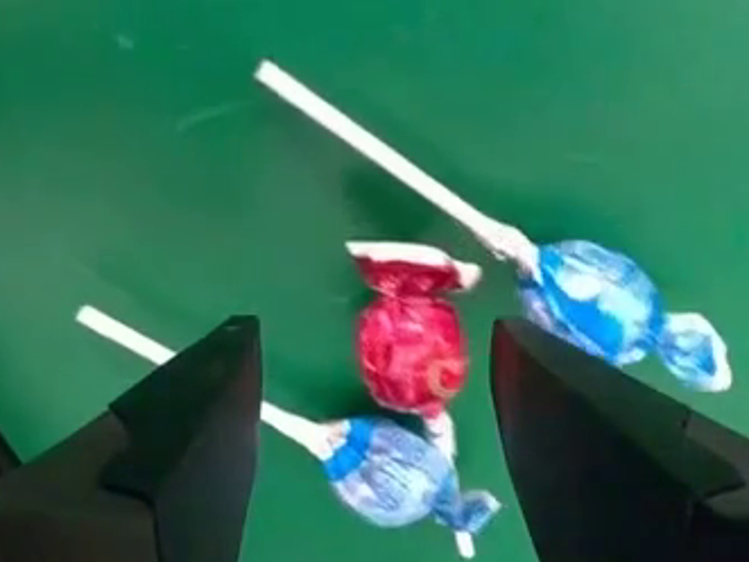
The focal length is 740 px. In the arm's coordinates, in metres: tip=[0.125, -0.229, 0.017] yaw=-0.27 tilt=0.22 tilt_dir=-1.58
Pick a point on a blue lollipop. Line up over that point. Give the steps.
Blue lollipop: pixel (596, 302)
Going straight down, the gripper lands at: (371, 275)
Offset right in the picture ≈ 0.035 m
Offset up in the picture ≈ 0.002 m
Picture right, in the arm's axes = (cos(yaw), sin(yaw)) = (cos(-0.27), sin(-0.27)) = (0.964, -0.267)
Picture up, in the arm's axes = (-sin(yaw), cos(yaw)) = (0.267, 0.964)
Move = offset right × picture right + offset up × picture up = 0.035 × (0.964, -0.267) + 0.002 × (0.267, 0.964) = (0.034, -0.007) m
Goal = tip + move = (0.125, -0.229) + (0.034, -0.007) = (0.159, -0.236) m
Length of the move = √(0.034² + (-0.007)²) = 0.035 m
Lined up before the move (within 0.02 m)? 0.035 ≥ 0.02, so no
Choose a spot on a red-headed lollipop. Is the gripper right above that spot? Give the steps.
Red-headed lollipop: pixel (408, 350)
Going straight down, the gripper lands at: (371, 275)
Offset right in the picture ≈ 0.006 m
Offset up in the picture ≈ -0.011 m
Picture right, in the arm's axes = (cos(yaw), sin(yaw)) = (cos(-0.27), sin(-0.27)) = (0.964, -0.267)
Picture up, in the arm's axes = (-sin(yaw), cos(yaw)) = (0.267, 0.964)
Move = offset right × picture right + offset up × picture up = 0.006 × (0.964, -0.267) + (-0.011) × (0.267, 0.964) = (0.003, -0.012) m
Goal = tip + move = (0.125, -0.229) + (0.003, -0.012) = (0.128, -0.241) m
Length of the move = √(0.003² + (-0.012)²) = 0.012 m
Lined up (within 0.02 m)? 0.012 < 0.02, so yes
